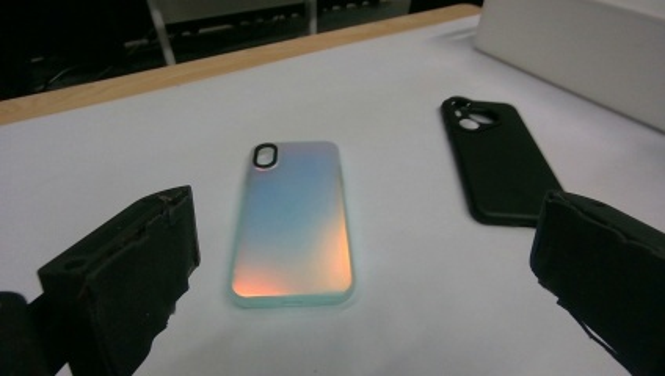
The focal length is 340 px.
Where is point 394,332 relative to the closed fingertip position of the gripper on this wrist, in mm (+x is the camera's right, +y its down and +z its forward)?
(24, 73, 74)

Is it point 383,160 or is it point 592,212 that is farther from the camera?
point 383,160

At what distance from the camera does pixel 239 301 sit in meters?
0.19

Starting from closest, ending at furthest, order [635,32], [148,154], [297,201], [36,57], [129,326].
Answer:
1. [129,326]
2. [297,201]
3. [148,154]
4. [635,32]
5. [36,57]

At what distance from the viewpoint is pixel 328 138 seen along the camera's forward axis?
12.16 inches

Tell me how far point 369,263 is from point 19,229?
23.2 centimetres

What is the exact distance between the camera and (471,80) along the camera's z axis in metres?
0.40

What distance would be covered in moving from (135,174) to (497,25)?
0.44 meters

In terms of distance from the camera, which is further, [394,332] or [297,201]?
[297,201]

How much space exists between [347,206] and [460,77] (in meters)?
0.26

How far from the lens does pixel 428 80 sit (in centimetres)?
39.8

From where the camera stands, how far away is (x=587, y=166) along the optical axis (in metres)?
0.30

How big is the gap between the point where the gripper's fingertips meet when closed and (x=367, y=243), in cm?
12.1

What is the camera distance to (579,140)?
32.4 centimetres

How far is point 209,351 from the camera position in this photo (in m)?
0.17

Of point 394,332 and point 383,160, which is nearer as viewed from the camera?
point 394,332

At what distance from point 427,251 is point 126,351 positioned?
193 millimetres

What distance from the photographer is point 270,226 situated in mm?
224

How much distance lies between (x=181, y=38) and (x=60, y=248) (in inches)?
79.69

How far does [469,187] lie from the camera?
26.1 cm

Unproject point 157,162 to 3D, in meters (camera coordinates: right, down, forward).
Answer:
(-0.142, -0.021, 0.278)

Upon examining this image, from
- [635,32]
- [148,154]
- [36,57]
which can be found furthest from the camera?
[36,57]

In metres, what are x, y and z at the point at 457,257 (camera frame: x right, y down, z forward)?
(0.083, 0.046, 0.223)

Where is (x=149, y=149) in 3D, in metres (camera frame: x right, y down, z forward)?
(-0.154, -0.032, 0.288)

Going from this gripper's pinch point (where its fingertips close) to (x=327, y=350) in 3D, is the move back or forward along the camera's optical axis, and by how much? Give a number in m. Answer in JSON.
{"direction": "forward", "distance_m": 0.065}

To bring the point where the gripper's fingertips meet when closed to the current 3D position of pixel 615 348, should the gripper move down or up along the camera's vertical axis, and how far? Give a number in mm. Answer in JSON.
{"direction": "down", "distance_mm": 23}
